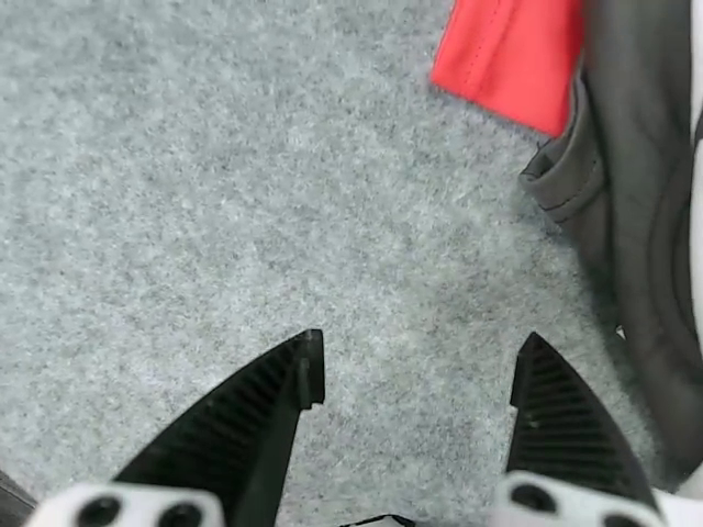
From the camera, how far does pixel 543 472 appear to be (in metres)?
0.081

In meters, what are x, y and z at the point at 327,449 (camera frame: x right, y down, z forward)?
(-0.005, 0.074, 0.196)

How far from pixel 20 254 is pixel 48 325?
28 millimetres

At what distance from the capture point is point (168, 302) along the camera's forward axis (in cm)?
18.5

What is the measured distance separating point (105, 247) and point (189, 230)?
32 millimetres

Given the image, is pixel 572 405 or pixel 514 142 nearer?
pixel 572 405

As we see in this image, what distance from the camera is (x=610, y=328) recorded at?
185 millimetres

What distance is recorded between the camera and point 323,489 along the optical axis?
0.654 ft

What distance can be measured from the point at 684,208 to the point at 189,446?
15.2 centimetres

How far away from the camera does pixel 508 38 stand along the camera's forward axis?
15.4cm

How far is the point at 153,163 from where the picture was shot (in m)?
0.172

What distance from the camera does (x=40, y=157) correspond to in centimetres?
17.2

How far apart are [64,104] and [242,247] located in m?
0.075

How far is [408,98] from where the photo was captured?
0.164 m

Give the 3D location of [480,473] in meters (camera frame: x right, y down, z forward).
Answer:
(0.055, 0.083, 0.196)

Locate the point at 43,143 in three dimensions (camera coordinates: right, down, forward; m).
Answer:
(-0.101, -0.040, 0.171)

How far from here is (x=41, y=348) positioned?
0.192 metres

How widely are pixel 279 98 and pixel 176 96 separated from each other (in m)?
0.034

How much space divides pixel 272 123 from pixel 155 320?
0.278 ft

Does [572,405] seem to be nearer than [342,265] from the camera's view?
Yes

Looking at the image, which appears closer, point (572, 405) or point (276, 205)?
point (572, 405)
